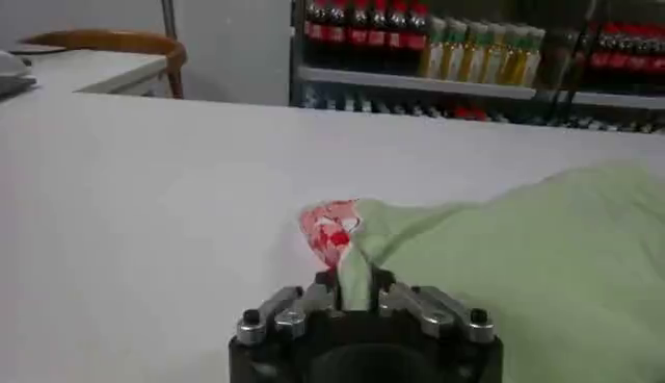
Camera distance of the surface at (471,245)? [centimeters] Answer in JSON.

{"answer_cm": 27}

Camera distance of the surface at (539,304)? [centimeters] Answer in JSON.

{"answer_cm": 23}

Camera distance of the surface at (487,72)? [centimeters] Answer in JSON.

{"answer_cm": 126}

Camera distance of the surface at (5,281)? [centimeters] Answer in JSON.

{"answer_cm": 21}

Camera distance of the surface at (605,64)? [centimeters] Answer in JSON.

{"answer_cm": 127}

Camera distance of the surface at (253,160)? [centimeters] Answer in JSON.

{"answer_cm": 38}

